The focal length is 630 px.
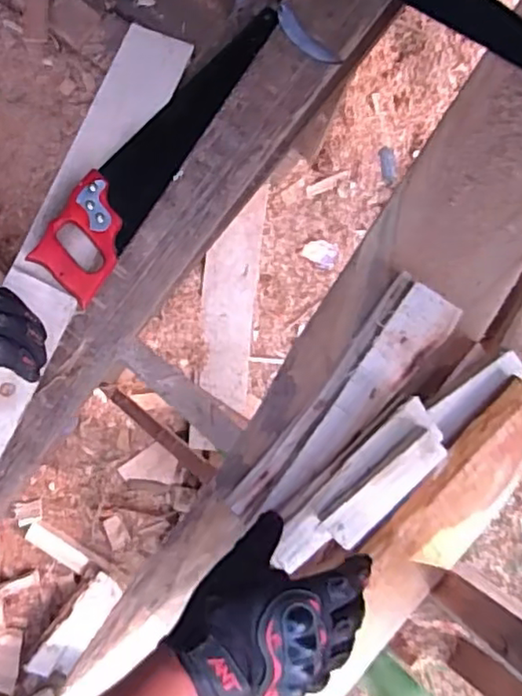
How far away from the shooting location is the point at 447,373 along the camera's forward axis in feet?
2.465

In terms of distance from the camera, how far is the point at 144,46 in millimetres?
735

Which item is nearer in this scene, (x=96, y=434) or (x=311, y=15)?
(x=311, y=15)

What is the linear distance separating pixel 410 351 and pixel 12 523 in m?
0.947

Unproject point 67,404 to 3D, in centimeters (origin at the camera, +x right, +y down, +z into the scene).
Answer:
(-22.1, 6.3, 69.9)

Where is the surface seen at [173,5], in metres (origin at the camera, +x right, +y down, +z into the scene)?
(-0.210, -0.837, 1.428)

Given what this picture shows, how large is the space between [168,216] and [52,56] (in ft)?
2.884

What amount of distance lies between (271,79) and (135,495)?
0.937 m

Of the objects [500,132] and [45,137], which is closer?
[500,132]

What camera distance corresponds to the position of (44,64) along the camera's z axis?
1.348m

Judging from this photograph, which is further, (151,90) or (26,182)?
(26,182)

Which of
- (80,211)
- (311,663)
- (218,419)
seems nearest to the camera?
(311,663)

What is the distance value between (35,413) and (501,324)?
1.877 ft

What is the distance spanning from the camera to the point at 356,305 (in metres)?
0.766

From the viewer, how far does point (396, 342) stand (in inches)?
28.54

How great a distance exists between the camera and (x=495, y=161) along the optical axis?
0.809m

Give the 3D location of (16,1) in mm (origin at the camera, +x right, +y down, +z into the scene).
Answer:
(-573, -821, 1317)

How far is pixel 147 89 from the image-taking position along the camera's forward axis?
0.731m

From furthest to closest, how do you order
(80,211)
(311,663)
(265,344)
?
(265,344)
(80,211)
(311,663)

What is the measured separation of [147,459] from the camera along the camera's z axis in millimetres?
1403

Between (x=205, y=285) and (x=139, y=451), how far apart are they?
395 mm

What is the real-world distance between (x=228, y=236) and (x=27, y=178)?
0.480 metres

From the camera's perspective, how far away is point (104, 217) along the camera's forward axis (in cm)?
68.9
